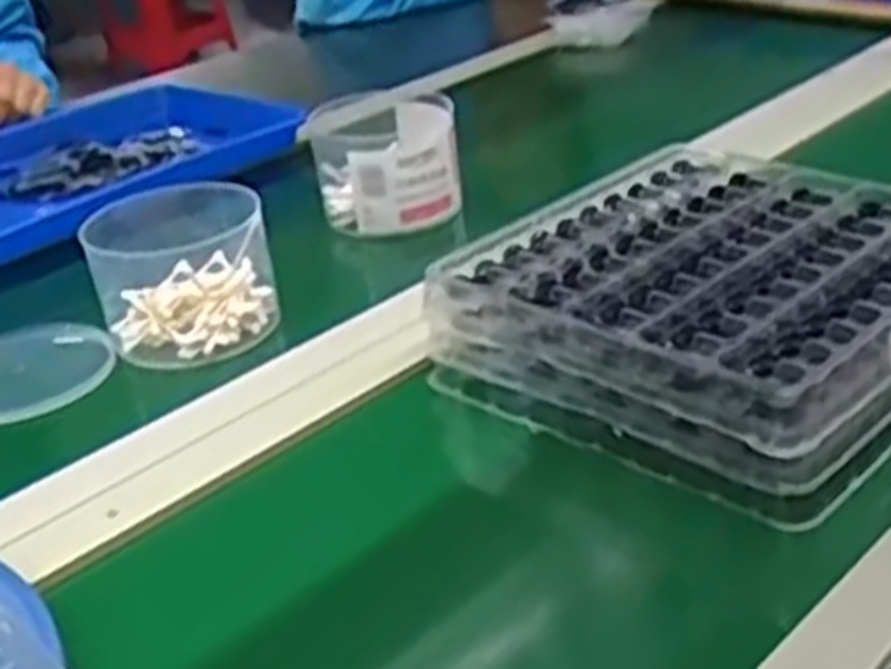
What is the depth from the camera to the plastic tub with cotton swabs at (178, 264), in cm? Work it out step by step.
Edges: (95, 291), (272, 259)
Real size across the line of sight ≈ 11.6 cm
Size in pixels = √((272 - 95)² + (291 - 259)²) = 180 px
Focal length ≈ 1240 px
Depth = focal length · real size / size in pixels = 1240 · 11.6 / 180 = 79.9 cm
